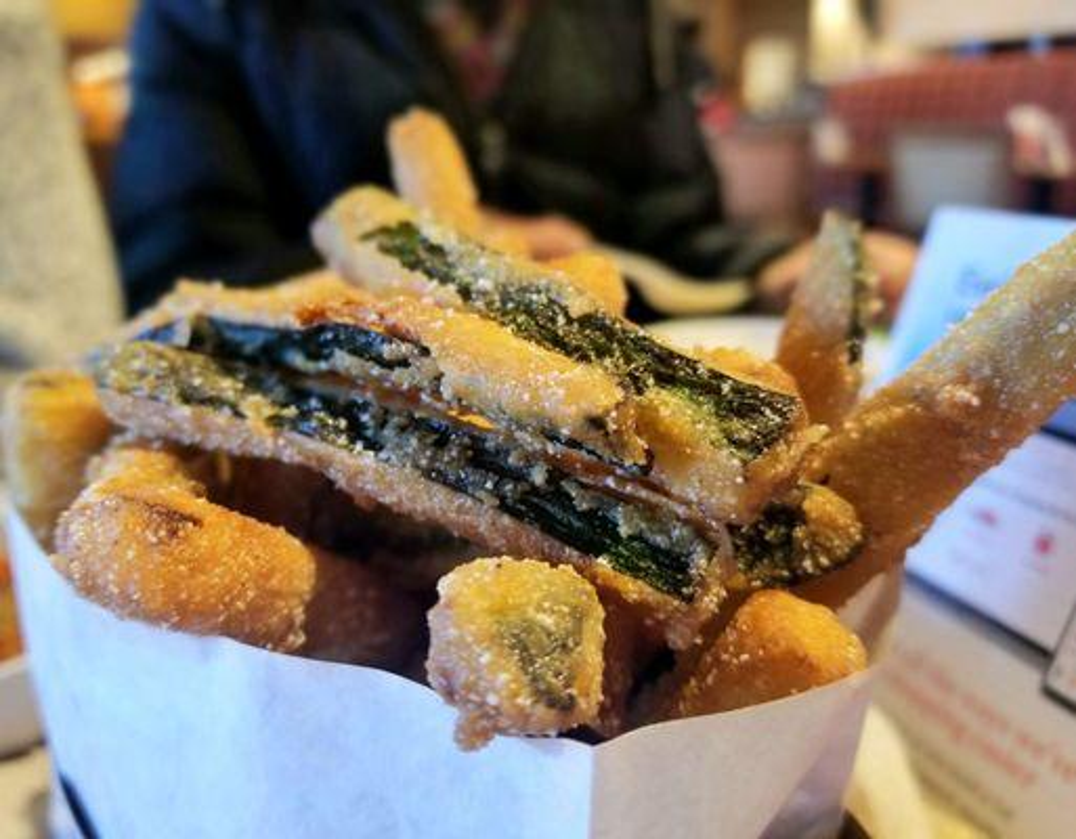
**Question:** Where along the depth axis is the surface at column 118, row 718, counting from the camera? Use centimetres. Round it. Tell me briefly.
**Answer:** Estimated at 22 centimeters.

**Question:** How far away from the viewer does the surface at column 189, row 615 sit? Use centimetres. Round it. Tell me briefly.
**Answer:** Estimated at 20 centimeters.

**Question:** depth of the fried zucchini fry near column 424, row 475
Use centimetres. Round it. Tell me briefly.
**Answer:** About 21 centimeters from the camera.

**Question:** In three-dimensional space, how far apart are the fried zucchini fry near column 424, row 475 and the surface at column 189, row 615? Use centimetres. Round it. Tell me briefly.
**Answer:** That's roughly 4 centimeters.

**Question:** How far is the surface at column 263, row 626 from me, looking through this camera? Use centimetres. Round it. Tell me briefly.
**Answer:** Maybe 21 centimeters.

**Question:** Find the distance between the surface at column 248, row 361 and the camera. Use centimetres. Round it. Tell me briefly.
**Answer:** The depth is 23 centimeters.

